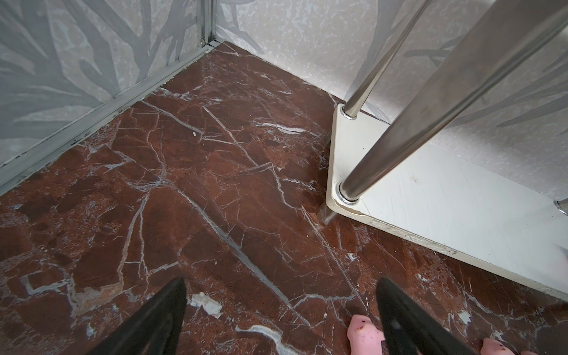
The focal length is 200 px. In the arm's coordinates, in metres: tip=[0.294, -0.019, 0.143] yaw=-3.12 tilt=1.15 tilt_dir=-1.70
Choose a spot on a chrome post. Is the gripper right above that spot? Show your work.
Chrome post: pixel (517, 25)
Going straight down, the gripper lands at: (237, 318)
Offset right in the image ≈ 0.088 m
Offset up in the image ≈ 0.096 m
Image right, in the arm's axes = (cos(yaw), sin(yaw)) = (cos(-3.12), sin(-3.12)) = (-1.000, -0.022)
Image up, in the arm's axes = (-sin(yaw), cos(yaw)) = (0.022, -1.000)
Move = offset right * image right + offset up * image up = 0.088 * (-1.000, -0.022) + 0.096 * (0.022, -1.000) = (-0.086, -0.098) m
New position = tip + move = (0.294, -0.019) + (-0.086, -0.098) = (0.208, -0.117) m
Distance to move = sqrt((-0.086)^2 + (-0.098)^2) = 0.130 m
Lined up (within 0.02 m)? 0.130 >= 0.02, so no
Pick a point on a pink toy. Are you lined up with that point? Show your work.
Pink toy: pixel (365, 337)
Going straight down, the gripper lands at: (237, 318)
Offset right in the image ≈ 0.126 m
Offset up in the image ≈ -0.015 m
Image right, in the arm's axes = (cos(yaw), sin(yaw)) = (cos(-3.12), sin(-3.12)) = (-1.000, -0.022)
Image up, in the arm's axes = (-sin(yaw), cos(yaw)) = (0.022, -1.000)
Move = offset right * image right + offset up * image up = 0.126 * (-1.000, -0.022) + (-0.015) * (0.022, -1.000) = (-0.126, 0.012) m
New position = tip + move = (0.294, -0.019) + (-0.126, 0.012) = (0.168, -0.007) m
Distance to move = sqrt((-0.126)^2 + 0.012^2) = 0.127 m
Lined up (within 0.02 m)? 0.127 >= 0.02, so no
